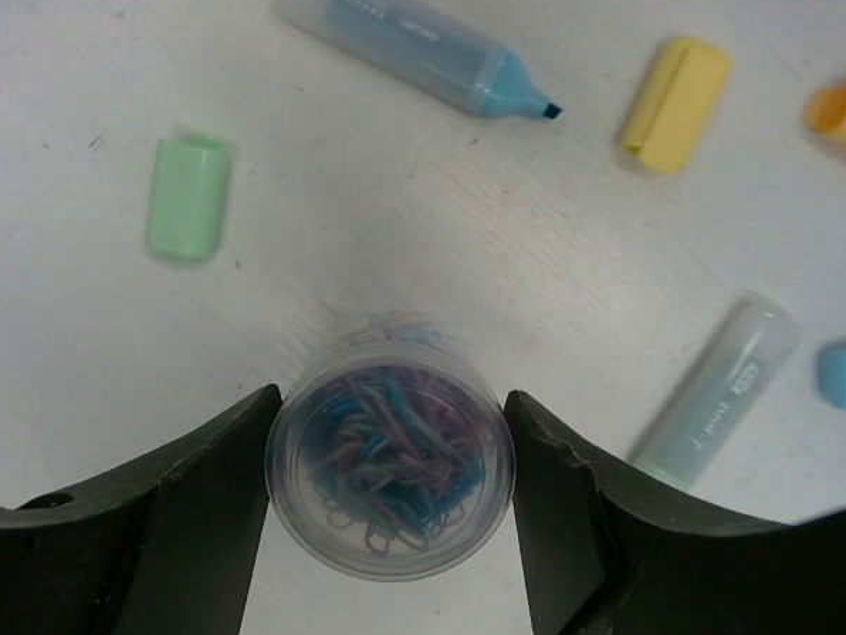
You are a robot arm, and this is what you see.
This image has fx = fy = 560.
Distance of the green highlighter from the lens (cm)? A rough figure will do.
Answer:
19 cm
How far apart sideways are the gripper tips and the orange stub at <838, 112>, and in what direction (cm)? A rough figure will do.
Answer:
right 15 cm
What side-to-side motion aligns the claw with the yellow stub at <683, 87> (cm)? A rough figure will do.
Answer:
right 9 cm
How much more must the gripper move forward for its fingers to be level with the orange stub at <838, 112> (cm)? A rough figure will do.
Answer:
10 cm
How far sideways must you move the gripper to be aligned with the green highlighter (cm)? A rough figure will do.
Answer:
left 7 cm
